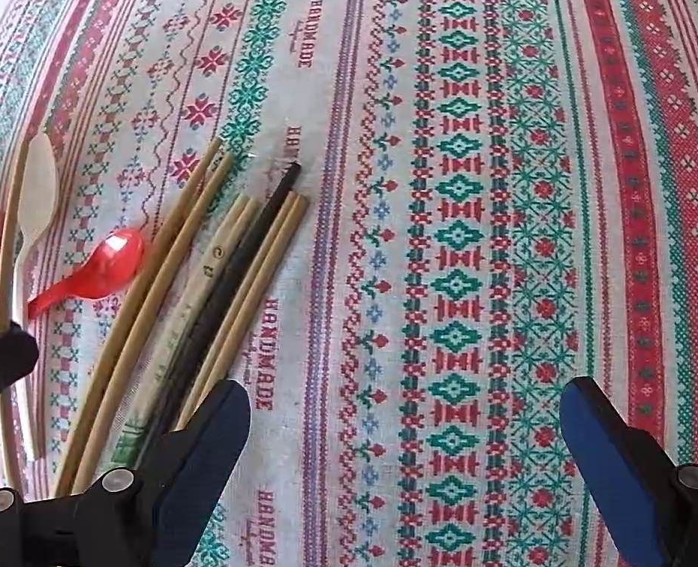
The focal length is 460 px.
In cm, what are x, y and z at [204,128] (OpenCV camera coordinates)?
(-6.6, -6.8, 19.2)

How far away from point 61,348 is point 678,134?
0.288 metres

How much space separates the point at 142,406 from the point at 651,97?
24.5 centimetres

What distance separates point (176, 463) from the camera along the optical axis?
8.1cm

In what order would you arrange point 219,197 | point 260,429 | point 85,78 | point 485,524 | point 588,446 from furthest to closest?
point 85,78, point 219,197, point 260,429, point 485,524, point 588,446

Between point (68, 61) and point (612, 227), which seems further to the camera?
point (68, 61)

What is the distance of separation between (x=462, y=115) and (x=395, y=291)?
2.92 inches

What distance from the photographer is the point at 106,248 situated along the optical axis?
0.182 meters

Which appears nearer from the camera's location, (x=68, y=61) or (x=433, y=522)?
(x=433, y=522)

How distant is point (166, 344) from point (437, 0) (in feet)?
0.619

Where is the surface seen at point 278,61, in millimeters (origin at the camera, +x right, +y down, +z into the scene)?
(-34, -99, 190)

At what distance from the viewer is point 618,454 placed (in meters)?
0.074

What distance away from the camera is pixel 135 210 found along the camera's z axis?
191mm

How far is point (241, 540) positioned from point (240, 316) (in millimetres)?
87

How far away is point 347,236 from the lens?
0.553ft

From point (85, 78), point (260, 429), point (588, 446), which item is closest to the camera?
point (588, 446)

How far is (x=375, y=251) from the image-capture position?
165 millimetres

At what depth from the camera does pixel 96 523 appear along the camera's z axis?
0.207 feet

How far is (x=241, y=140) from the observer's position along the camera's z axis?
0.186 m

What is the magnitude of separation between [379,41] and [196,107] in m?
0.088

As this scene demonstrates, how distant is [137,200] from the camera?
192mm

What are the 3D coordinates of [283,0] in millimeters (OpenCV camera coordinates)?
(-37, -138, 197)
